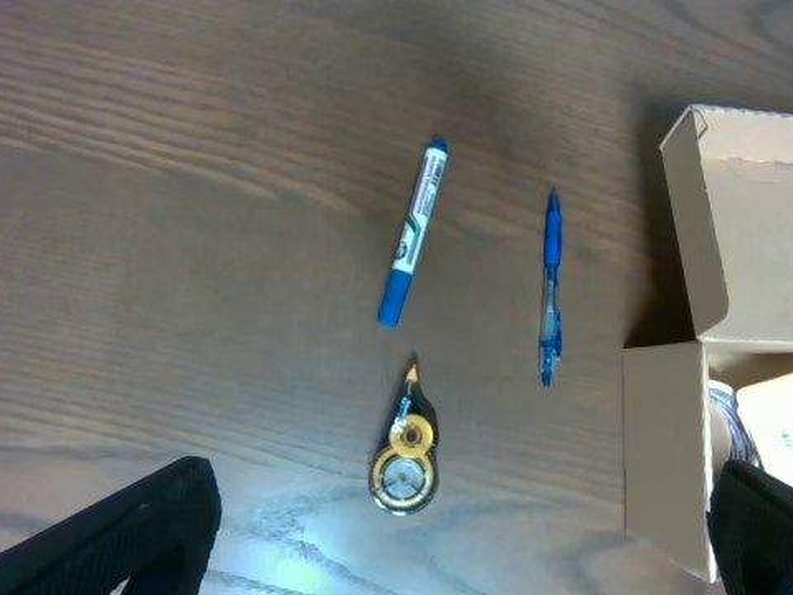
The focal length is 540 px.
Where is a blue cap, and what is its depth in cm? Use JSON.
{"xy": [398, 281], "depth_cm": 37.4}
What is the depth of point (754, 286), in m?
0.319
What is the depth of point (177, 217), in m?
0.365
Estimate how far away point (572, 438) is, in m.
0.390
